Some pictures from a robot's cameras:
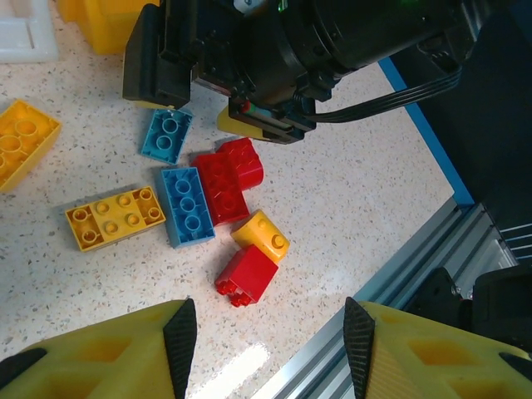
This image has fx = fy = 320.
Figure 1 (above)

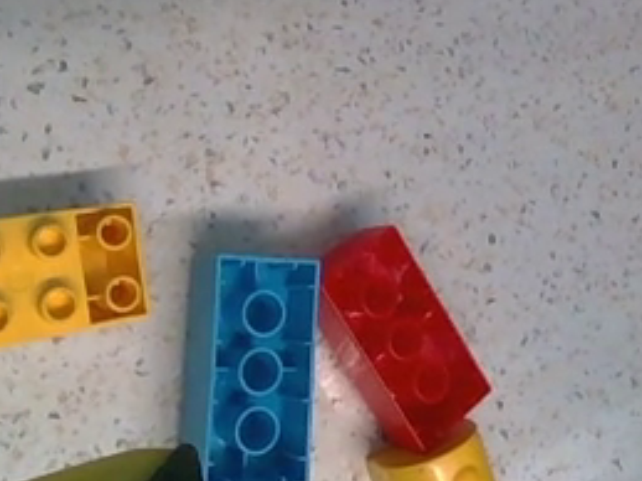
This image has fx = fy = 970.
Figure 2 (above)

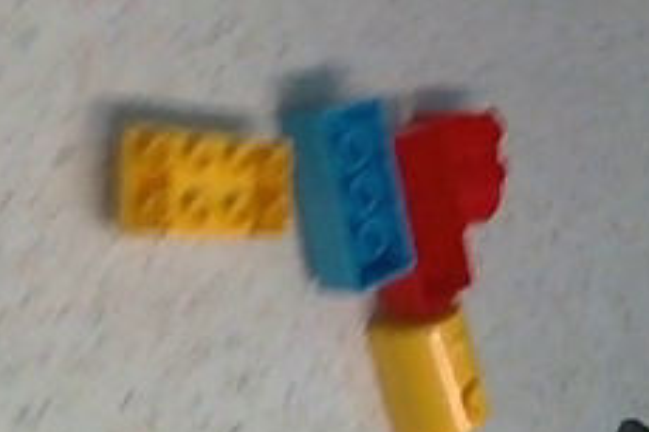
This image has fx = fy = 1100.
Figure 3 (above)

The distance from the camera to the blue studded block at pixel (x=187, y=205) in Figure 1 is 27.3 centimetres.
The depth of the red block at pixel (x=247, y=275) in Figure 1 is 26.3 centimetres.
